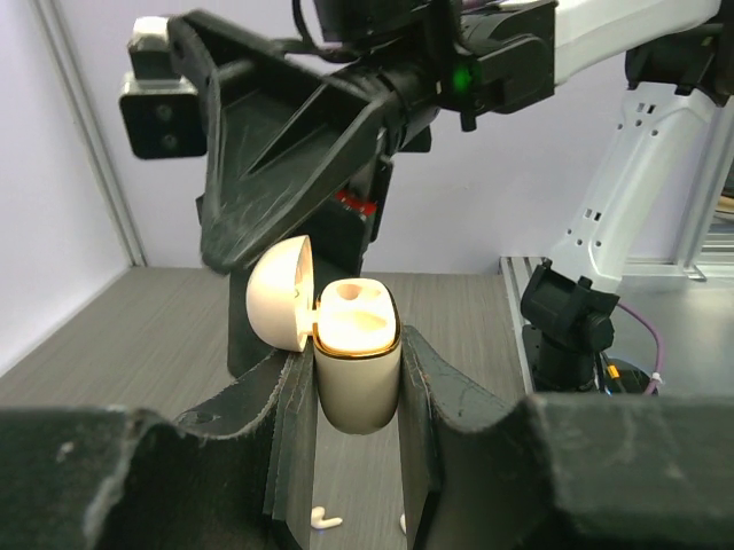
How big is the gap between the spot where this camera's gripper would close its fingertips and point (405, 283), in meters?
0.62

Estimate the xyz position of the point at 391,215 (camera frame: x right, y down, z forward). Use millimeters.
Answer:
(41, -108, 790)

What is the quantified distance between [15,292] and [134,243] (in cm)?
24.7

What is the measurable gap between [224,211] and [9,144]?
740 mm

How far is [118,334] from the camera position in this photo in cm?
69.0

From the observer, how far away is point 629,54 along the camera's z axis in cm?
41.1

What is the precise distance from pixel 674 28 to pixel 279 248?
38.7 centimetres

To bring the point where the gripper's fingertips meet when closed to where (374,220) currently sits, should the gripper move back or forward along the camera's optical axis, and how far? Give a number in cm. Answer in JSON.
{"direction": "forward", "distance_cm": 6.7}

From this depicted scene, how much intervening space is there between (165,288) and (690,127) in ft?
2.56

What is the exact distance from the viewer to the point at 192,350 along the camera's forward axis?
0.64m

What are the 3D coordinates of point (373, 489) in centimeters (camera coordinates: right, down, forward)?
(0.5, 20.5, 43.3)

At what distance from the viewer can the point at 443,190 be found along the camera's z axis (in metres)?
0.76

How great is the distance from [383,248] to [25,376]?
1.886ft

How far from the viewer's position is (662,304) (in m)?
0.66

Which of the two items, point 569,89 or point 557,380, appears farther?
point 569,89

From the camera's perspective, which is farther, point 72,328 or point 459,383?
point 72,328

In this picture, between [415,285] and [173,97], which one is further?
[415,285]

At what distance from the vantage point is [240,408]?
78 millimetres

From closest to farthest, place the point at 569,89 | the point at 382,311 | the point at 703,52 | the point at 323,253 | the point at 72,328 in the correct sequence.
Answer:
the point at 382,311 → the point at 323,253 → the point at 703,52 → the point at 569,89 → the point at 72,328

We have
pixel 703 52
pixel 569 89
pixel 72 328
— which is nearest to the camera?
pixel 703 52

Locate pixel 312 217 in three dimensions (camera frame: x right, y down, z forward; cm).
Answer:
(-2.7, -2.9, 21.8)

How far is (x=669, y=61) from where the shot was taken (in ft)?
1.25

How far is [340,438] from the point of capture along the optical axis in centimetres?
48.9

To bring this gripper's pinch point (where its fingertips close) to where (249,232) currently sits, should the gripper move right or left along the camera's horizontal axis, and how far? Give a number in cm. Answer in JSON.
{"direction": "left", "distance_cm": 3.2}

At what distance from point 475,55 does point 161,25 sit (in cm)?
17.0

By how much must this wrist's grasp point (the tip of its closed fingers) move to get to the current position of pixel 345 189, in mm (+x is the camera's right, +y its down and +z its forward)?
(-7, -58, 57)

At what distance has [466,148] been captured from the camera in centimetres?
71.7
